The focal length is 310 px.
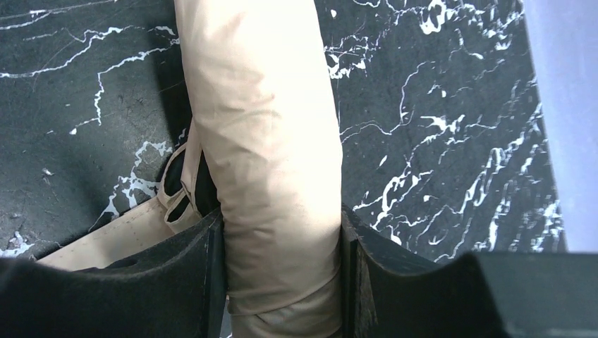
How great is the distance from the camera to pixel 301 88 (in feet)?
0.34

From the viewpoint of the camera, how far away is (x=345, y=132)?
0.20 meters

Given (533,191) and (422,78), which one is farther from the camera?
(533,191)

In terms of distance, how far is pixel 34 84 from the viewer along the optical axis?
112 mm

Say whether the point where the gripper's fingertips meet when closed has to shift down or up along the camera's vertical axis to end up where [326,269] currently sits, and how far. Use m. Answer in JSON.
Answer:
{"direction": "down", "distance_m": 0.018}

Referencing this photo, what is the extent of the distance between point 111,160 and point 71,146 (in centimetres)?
1.5

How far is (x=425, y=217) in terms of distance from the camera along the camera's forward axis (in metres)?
0.25

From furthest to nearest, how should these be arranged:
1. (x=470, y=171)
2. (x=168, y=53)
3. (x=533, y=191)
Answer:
(x=533, y=191) → (x=470, y=171) → (x=168, y=53)

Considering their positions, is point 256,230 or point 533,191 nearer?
point 256,230

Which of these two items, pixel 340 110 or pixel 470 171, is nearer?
pixel 340 110

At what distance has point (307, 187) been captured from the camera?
0.11 m

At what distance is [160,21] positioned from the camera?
135mm

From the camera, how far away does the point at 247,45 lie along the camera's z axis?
0.10 metres

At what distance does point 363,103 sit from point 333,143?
4.00 inches

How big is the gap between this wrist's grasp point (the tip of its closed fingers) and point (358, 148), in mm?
79

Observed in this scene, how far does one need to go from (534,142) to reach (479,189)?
0.457 ft

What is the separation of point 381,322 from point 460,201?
0.25 meters

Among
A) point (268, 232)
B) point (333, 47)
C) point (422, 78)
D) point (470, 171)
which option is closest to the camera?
point (268, 232)

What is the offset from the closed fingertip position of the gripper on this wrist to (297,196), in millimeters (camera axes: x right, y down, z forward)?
(7, -9, -45)

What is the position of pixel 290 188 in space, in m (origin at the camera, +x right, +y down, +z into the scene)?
(-0.003, 0.005, 0.103)

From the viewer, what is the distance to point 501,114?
0.32m

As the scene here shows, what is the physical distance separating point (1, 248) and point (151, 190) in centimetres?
5.2

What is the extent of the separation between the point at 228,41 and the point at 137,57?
58mm

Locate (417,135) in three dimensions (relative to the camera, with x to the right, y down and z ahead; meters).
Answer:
(0.092, -0.029, 0.238)

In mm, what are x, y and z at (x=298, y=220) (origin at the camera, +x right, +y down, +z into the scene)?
(0, 17, 105)

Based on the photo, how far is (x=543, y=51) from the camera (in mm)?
364

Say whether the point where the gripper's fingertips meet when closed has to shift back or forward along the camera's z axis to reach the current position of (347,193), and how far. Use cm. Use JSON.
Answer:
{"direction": "forward", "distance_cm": 4.9}
